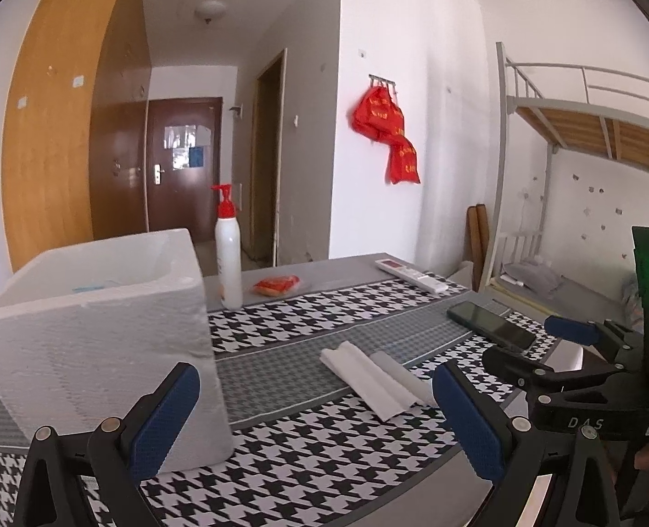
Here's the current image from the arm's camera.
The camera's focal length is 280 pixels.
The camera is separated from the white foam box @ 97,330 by 108 mm.
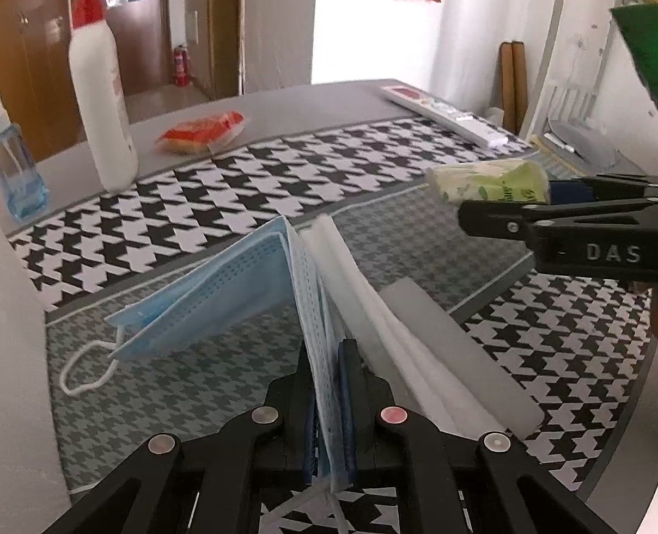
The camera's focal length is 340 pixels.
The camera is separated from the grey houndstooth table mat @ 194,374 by 142 mm.
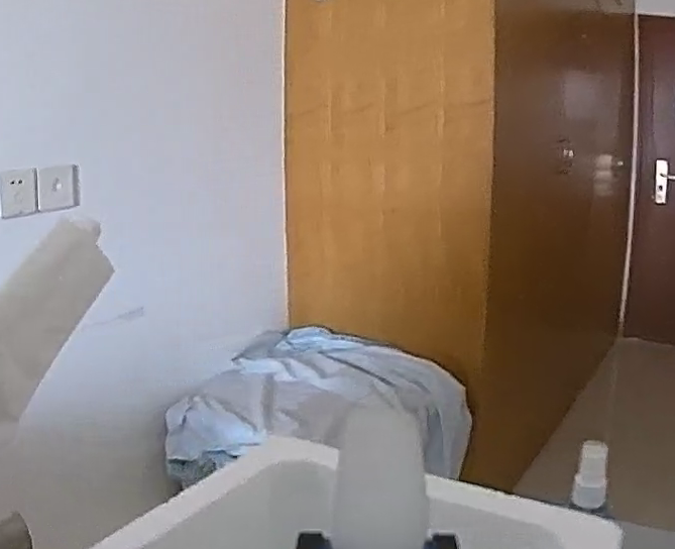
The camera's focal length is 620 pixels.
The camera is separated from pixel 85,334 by 1188 mm.
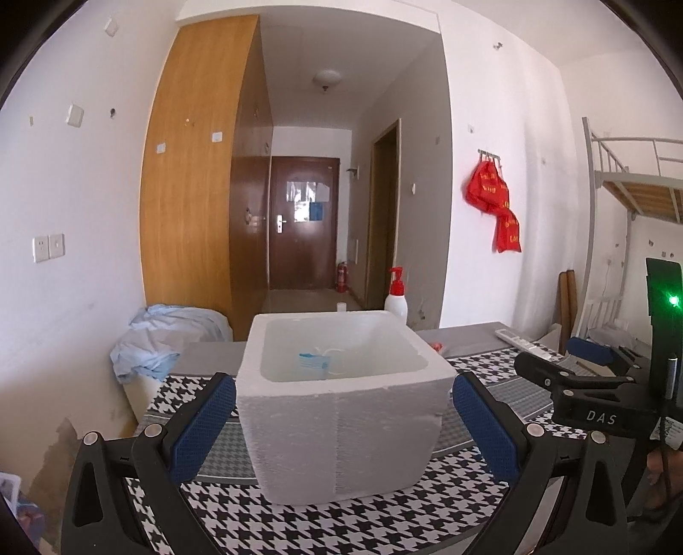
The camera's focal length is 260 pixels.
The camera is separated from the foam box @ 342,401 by 176 mm.
